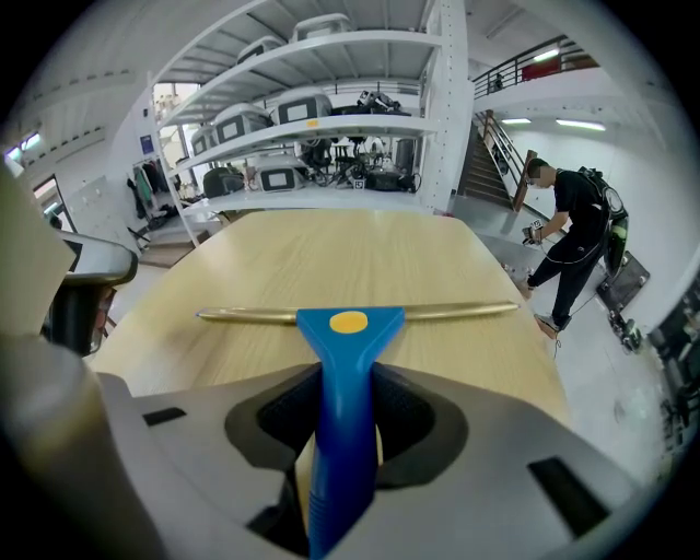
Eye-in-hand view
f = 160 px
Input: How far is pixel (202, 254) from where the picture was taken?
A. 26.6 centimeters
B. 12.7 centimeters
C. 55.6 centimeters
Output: A
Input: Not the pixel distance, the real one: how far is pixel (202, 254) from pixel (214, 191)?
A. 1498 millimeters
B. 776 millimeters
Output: A
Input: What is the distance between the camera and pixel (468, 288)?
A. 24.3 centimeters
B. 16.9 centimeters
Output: B
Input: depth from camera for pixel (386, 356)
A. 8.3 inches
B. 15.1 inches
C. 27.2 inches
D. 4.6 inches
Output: D
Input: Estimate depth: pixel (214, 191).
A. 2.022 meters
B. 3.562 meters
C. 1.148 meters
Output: C
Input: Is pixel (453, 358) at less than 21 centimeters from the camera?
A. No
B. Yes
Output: B
